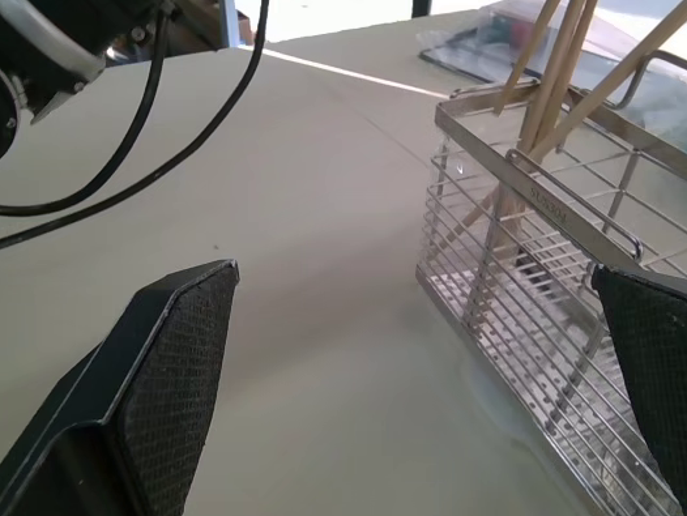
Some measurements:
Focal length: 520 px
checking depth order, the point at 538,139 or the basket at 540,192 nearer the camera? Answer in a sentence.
Of the point at 538,139 and the basket at 540,192, the camera is closer to the basket at 540,192.
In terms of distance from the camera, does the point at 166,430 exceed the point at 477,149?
No
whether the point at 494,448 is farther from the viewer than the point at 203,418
Yes
